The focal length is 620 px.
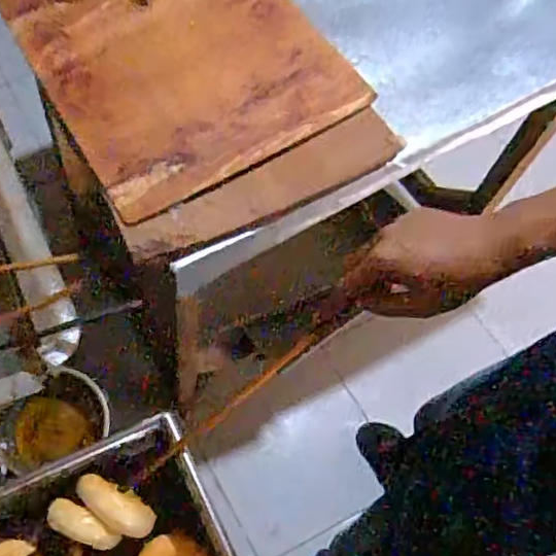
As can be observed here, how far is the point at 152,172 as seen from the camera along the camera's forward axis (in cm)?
91.6

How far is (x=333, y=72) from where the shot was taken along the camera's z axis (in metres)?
1.02

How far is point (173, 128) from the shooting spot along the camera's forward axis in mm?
923

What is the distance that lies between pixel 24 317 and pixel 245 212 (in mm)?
360

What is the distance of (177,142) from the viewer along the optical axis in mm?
927

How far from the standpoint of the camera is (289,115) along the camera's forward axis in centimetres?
97.4

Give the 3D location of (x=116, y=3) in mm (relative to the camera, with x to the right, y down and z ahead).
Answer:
(-287, -471, 1073)

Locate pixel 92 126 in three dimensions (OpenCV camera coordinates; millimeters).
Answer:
(-282, -225, 902)

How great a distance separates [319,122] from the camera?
996 mm

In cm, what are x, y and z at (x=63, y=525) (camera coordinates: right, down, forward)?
(-23.6, 27.0, 62.2)

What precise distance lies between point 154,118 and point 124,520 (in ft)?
1.89

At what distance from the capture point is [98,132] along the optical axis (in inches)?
35.32

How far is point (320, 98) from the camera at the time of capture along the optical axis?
995mm

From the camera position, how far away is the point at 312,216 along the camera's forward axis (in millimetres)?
973
